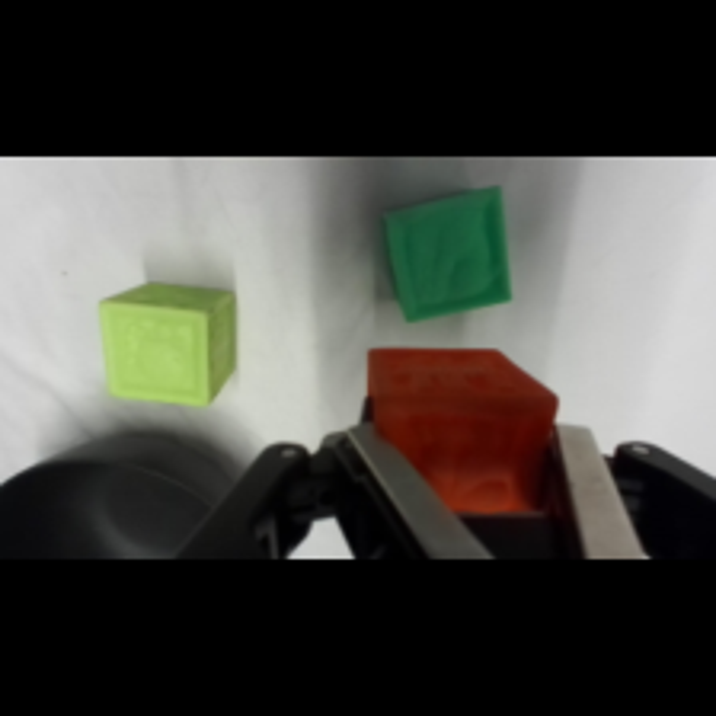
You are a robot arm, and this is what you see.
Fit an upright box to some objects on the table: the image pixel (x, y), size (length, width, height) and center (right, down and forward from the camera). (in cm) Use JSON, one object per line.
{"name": "lime green block", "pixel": [164, 343], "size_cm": [5.8, 5.8, 4.9], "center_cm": [-10.5, -1.1, 22.9]}

